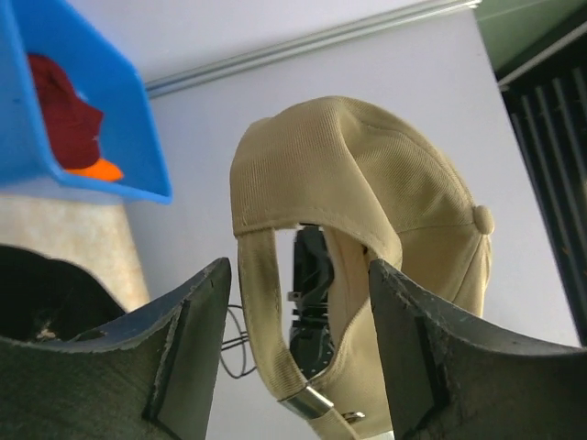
(1) Please report the distance between the lens and the point at (368, 25). [cm] Leave out the unit.
Solution: 84.9
(2) In this picture, how far from the camera is the point at (169, 326) (cm)? Leave out the unit.
Solution: 8.2
(3) Let me know the depth of the point at (143, 300). [cm] Leave out the unit.
Solution: 77.8
(4) Which one is less deep in the scene, the point at (387, 315) or the point at (130, 16)?
Solution: point at (387, 315)
(5) How far off is the point at (143, 300) from the point at (387, 315) (cm)? Leave out the unit.
Solution: 77.0
